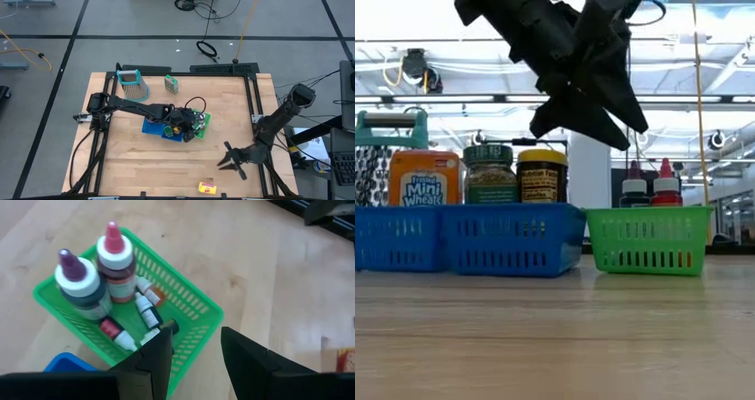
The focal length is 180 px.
depth of the green basket at [191, 308] (cm)	21.9
the purple-capped bottle at [77, 283] L/R	left
camera range to the purple-capped bottle at [77, 283] (cm)	12.5
sideways move to the pink-capped bottle at [115, 258] (cm; count right as positive)	-5.9
the pink-capped bottle at [115, 258] above/below tool axis (wrist cam) (cm; use signs: + is down)	-3.9
